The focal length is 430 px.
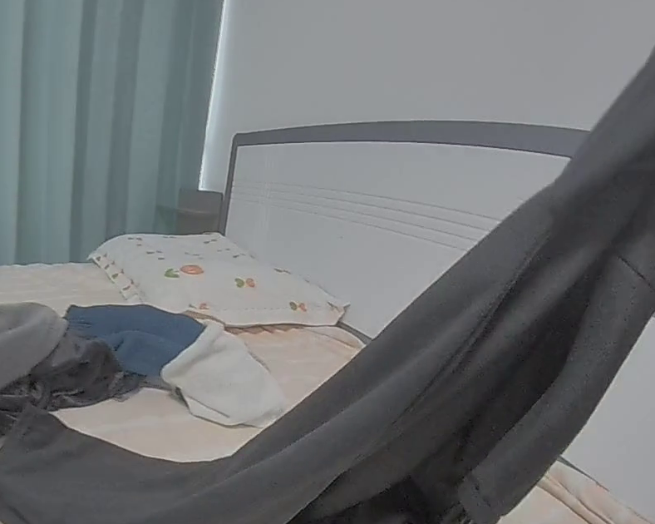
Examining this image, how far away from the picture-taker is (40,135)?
1318 mm

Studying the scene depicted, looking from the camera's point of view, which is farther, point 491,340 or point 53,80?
point 53,80

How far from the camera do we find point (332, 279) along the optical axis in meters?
1.011

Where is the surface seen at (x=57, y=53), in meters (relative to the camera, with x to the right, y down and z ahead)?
(-0.849, -0.795, 1.311)

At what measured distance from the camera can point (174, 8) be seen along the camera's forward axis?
1564 millimetres

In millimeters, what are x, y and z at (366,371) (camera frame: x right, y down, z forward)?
(20, 51, 210)

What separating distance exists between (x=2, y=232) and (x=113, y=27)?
0.861 meters

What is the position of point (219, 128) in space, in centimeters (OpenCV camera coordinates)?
(-37.2, -50.6, 161.6)

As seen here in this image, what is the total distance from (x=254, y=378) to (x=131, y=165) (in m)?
1.365

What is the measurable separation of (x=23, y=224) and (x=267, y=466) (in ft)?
5.075

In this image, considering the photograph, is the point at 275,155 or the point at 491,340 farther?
the point at 275,155

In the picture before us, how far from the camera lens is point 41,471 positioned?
0.274m

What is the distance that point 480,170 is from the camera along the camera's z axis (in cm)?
75.5

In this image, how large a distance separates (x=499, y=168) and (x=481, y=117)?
0.338 feet

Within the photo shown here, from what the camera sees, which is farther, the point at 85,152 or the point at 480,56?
the point at 85,152

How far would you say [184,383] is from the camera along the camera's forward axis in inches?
18.97

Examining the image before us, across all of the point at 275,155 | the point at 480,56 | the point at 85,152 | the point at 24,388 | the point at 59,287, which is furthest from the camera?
the point at 85,152

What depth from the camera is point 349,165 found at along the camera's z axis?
3.313 feet

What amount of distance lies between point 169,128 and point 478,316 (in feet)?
5.562

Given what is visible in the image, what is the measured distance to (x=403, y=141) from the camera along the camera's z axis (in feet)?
2.934

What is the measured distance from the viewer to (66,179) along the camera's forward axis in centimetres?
140.3

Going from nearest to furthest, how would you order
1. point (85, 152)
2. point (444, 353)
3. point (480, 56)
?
point (444, 353) → point (480, 56) → point (85, 152)

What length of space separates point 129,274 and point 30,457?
2.327ft
